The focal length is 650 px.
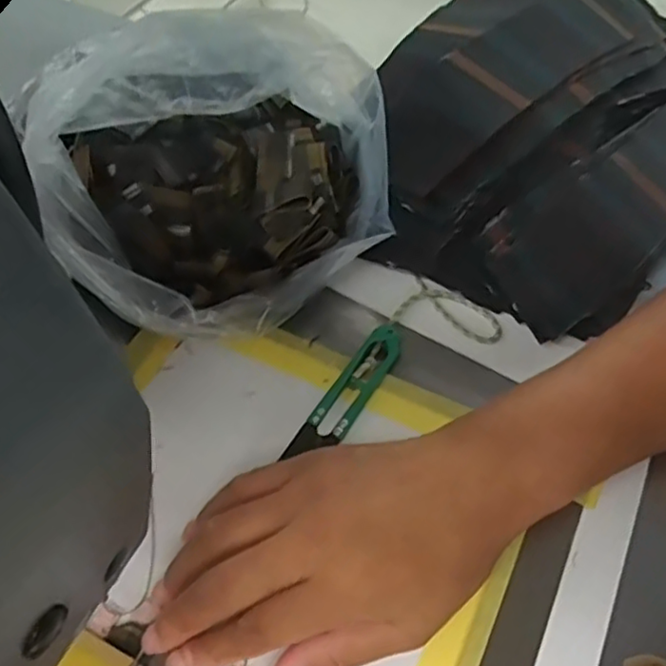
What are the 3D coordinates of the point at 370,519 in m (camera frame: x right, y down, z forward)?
(0.015, 0.075, 0.258)

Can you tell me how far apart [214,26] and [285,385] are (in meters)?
0.176

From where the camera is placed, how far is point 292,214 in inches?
13.98

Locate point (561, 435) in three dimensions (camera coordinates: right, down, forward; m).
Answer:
(0.097, 0.044, 0.275)

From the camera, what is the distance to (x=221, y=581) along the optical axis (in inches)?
9.82

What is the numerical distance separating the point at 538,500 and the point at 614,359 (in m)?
0.073

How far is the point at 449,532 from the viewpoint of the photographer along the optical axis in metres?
0.261

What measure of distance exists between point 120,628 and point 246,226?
8.04 inches

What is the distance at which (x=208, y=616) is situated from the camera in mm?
246

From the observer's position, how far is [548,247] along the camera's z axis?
368mm

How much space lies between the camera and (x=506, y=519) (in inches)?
10.53

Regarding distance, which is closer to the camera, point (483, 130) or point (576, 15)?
point (483, 130)

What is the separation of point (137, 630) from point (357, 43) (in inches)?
21.80

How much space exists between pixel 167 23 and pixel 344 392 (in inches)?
7.67

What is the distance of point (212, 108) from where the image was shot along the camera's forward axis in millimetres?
343

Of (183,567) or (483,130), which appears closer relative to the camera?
(183,567)

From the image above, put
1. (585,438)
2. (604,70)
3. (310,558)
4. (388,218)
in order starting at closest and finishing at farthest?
(310,558) < (585,438) < (388,218) < (604,70)

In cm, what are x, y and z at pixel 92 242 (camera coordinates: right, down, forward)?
(-11.9, -4.5, 32.9)

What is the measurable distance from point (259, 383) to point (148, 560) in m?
0.102

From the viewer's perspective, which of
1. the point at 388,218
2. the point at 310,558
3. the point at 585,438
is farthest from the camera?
the point at 388,218

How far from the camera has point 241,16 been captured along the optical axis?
1.002ft

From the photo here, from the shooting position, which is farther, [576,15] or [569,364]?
[576,15]

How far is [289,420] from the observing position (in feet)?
1.098
